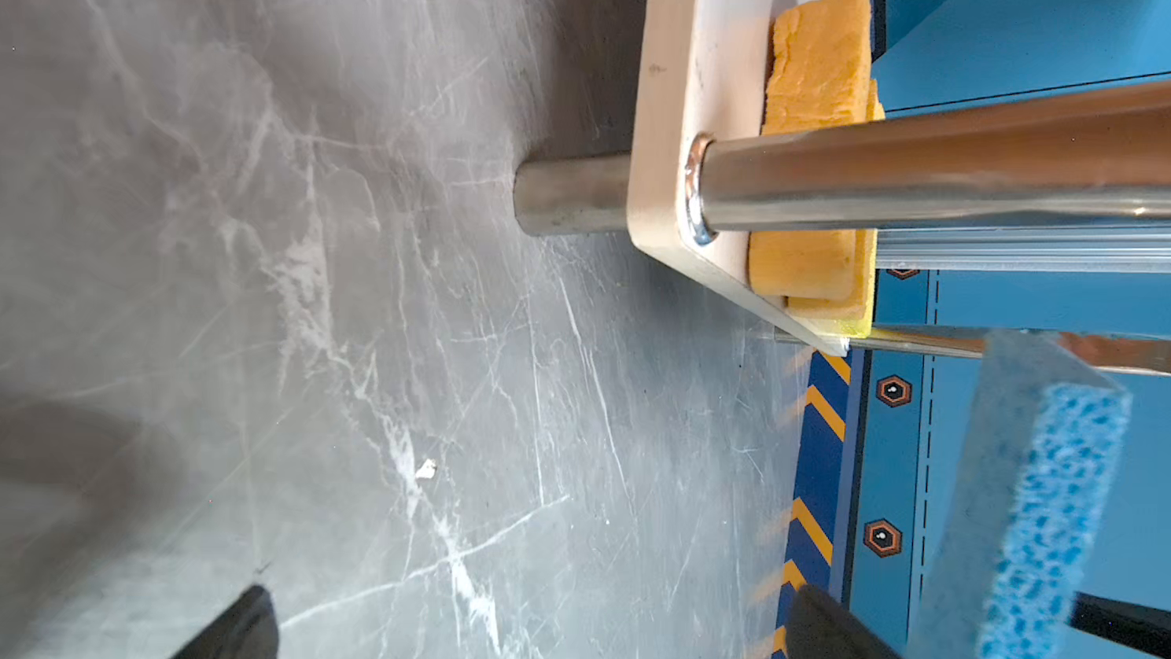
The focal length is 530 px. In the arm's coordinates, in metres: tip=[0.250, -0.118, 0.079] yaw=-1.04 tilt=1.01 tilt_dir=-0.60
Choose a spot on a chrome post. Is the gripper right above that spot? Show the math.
Chrome post: pixel (944, 177)
Spot straight below the gripper: (306, 519)
Gap right in the picture ≈ 0.081 m
Gap up in the picture ≈ 0.077 m
Picture right, in the arm's axes = (cos(yaw), sin(yaw)) = (cos(-1.04), sin(-1.04)) = (0.506, -0.862)
Picture up, in the arm's axes = (-sin(yaw), cos(yaw)) = (0.862, 0.506)
Move = gap right × picture right + gap up × picture up = 0.081 × (0.506, -0.862) + 0.077 × (0.862, 0.506) = (0.107, -0.031) m
Goal = tip + move = (0.250, -0.118) + (0.107, -0.031) = (0.357, -0.149) m
Distance to move = √(0.107² + (-0.031)²) = 0.111 m
Lined up (within 0.02 m)? 0.111 ≥ 0.02, so no
